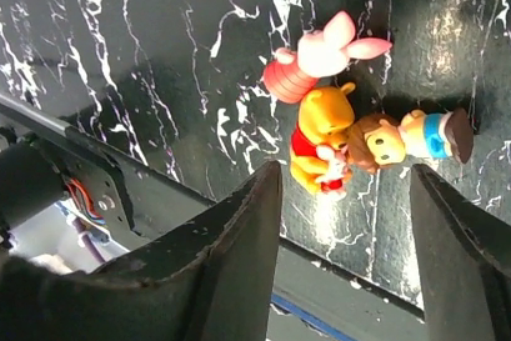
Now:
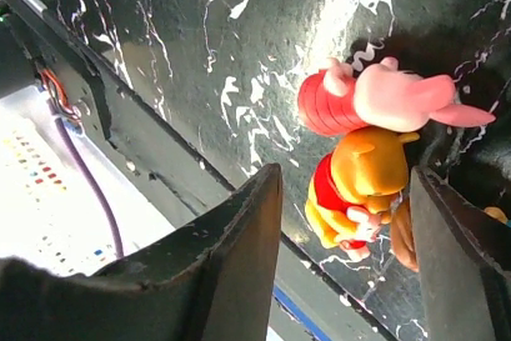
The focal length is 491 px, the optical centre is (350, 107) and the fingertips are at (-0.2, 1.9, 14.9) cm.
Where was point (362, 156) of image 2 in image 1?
[315, 100]
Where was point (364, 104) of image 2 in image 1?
[305, 62]
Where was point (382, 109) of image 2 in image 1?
[317, 59]
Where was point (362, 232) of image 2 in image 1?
[334, 169]
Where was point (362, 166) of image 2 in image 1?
[317, 110]
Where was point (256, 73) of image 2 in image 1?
[238, 94]
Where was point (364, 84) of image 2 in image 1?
[301, 48]
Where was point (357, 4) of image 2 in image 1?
[289, 5]
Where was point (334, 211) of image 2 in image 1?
[308, 157]
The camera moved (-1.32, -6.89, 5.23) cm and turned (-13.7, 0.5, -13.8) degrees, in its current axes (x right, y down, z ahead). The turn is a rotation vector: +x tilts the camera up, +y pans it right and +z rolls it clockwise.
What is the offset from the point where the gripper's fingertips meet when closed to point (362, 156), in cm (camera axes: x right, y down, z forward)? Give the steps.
Same point in image 1: (315, 100)
Lens distortion: small
Without the rotation = (315, 100) rotated by (13.7, -0.5, 13.8) degrees = (327, -28)
Shift in y = -28 - 156 = -184 px
Pixels from centre = -28 - 107 = -135 px
Depth = (focal length * move down - pixels from centre * move ahead) / shift = (491 * (-6.89) - (-135) * 5.23) / (-184) = (-3382.99 - (-706.05)) / (-184) = -2676.94 / (-184) = 14.5 cm
Right of the camera = (x - centre x) * depth / focal length = (362 - 350) * 14.5 / 491 = 0.4 cm
Down from the camera = (y - centre y) * depth / focal length = (156 - 107) * 14.5 / 491 = 1.4 cm
Offset = (right, down, depth) - fingertips = (0.4, 1.4, 14.5) - (-0.2, 1.9, 14.9) = (0.6, -0.5, -0.4) cm
Between the fingers? yes
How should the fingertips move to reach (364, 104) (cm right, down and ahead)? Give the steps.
Same point in image 1: (305, 62)
Lens distortion: small
Without the rotation = (305, 62) rotated by (13.7, -0.5, 13.8) degrees = (325, -71)
Shift in y = -71 - 104 = -175 px
Pixels from centre = -71 - 107 = -178 px
Depth = (focal length * move down - pixels from centre * move ahead) / shift = (491 * (-6.89) - (-178) * 5.23) / (-175) = (-3382.99 - (-930.94)) / (-175) = -2452.05 / (-175) = 14.0 cm
Right of the camera = (x - centre x) * depth / focal length = (364 - 350) * 14.0 / 491 = 0.4 cm
Down from the camera = (y - centre y) * depth / focal length = (104 - 107) * 14.0 / 491 = -0.1 cm
Offset = (right, down, depth) - fingertips = (0.4, -0.1, 14.0) - (-0.2, 1.9, 14.9) = (0.6, -2.0, -0.9) cm
Between the fingers? no
